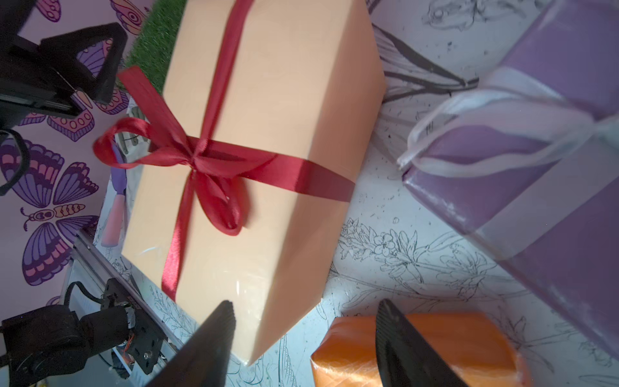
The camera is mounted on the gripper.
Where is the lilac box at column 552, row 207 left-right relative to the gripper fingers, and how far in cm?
13.6 to the right

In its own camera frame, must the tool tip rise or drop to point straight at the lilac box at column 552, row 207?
up

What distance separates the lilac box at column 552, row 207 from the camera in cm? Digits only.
12.0

